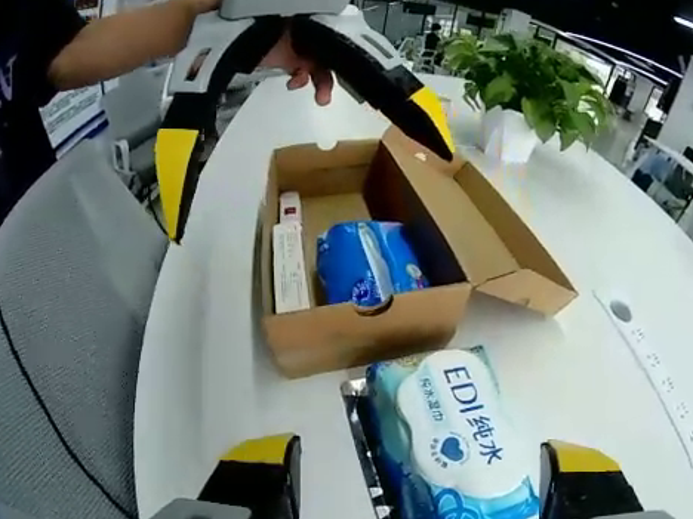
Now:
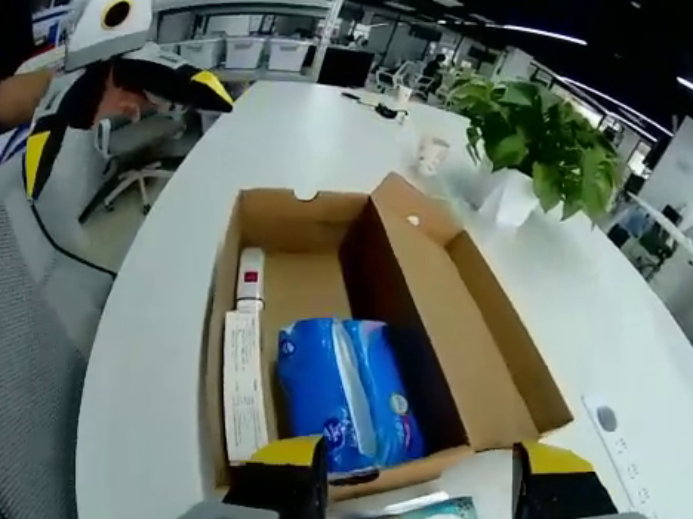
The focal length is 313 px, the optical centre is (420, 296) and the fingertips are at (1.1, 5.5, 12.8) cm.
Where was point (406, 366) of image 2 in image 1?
[420, 250]
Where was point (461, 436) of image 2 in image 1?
[462, 279]
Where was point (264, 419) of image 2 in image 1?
[306, 287]
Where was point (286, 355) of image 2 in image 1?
[323, 252]
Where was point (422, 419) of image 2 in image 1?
[434, 282]
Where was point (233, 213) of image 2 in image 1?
[270, 166]
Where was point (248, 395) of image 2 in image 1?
[293, 271]
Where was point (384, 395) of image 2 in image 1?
[401, 265]
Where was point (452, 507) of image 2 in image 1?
[464, 349]
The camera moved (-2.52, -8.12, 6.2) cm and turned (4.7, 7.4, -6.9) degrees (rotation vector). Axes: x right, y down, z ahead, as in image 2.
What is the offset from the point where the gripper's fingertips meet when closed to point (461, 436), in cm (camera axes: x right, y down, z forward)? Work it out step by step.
Match in image 1: (462, 279)
Lens distortion: too large to triangulate
Estimated depth ≈ 18.6 cm
Right of the camera ≈ 2.6 cm
Down from the camera ≈ 9.1 cm
From the fingertips = (right, down, depth) - fingertips = (2.6, 9.1, 18.6) - (1.1, 5.5, 12.8) = (1.5, 3.6, 5.8) cm
Would the fingertips close on that exact spot? no
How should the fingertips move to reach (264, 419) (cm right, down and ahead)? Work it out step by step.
Match in image 1: (306, 287)
Lens distortion: too large to triangulate
Estimated depth ≈ 16.7 cm
Right of the camera ≈ -9.8 cm
Down from the camera ≈ 7.7 cm
From the fingertips = (right, down, depth) - fingertips = (-9.8, 7.7, 16.7) - (1.1, 5.5, 12.8) = (-10.9, 2.2, 3.9) cm
Would the fingertips close on that exact spot? no
